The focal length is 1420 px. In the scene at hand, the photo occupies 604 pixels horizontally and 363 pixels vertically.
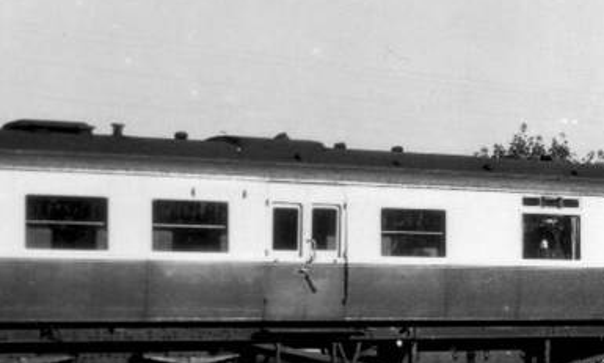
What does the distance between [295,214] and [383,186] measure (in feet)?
4.33

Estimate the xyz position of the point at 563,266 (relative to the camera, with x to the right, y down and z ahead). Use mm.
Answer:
(3769, 1218, 20305)

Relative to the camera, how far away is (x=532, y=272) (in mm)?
20126

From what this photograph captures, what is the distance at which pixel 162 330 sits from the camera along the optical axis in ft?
59.4

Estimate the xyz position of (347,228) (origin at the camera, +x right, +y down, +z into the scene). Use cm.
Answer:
(61, 63, 1911)

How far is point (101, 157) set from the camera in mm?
17843

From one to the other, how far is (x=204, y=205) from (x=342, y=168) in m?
2.01

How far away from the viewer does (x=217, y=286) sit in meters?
18.3

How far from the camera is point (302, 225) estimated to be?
18.9 meters

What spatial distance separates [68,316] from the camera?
17586mm

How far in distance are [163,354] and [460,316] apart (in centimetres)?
422

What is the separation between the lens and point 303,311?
1881 centimetres

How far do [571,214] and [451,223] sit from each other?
1986mm

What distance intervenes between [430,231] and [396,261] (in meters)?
0.71

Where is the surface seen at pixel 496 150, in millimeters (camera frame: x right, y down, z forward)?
(6354, -1029, 46289)

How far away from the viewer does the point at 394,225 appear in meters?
19.5

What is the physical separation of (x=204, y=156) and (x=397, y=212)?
2.85m

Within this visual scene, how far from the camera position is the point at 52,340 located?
57.6ft
